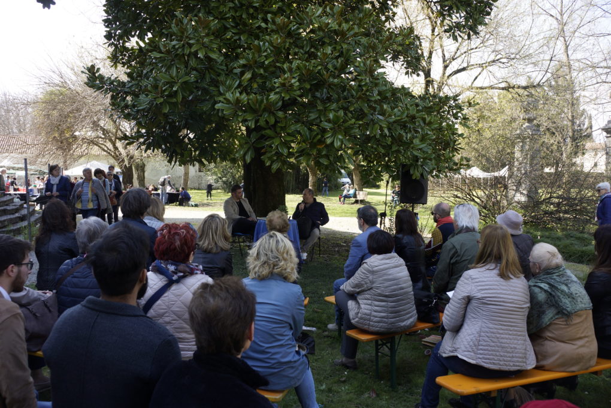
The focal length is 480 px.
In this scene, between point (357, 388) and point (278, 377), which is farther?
point (357, 388)

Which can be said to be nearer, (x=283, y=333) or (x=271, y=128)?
(x=283, y=333)

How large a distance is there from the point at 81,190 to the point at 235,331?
1090cm

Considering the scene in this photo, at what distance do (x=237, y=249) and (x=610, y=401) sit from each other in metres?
7.97

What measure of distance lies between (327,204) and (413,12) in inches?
458

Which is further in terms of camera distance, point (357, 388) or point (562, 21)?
point (562, 21)

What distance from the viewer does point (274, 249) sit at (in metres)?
3.32

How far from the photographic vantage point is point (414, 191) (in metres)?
8.86

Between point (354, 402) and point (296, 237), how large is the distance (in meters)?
4.08

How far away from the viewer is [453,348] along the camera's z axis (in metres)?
3.45

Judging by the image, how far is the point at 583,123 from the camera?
17.2 metres

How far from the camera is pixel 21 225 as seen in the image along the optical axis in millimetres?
11812

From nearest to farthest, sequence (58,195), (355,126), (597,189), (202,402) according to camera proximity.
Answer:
(202,402) < (355,126) < (597,189) < (58,195)

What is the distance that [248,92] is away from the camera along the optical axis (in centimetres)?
754

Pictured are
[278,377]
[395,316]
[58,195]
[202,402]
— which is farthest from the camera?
[58,195]

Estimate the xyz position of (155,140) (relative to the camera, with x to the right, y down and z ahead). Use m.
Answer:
(-2.93, -1.24, 9.40)

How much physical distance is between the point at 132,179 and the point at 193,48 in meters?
25.9

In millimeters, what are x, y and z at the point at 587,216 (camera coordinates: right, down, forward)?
(7195, 313, 12250)

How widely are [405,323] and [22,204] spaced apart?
552 inches

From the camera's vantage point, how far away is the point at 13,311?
2.25 m

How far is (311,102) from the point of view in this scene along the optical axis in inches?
302

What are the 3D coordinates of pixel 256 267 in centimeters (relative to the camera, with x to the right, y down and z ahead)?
(-34, 44, 332)

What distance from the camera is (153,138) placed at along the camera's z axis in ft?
30.9
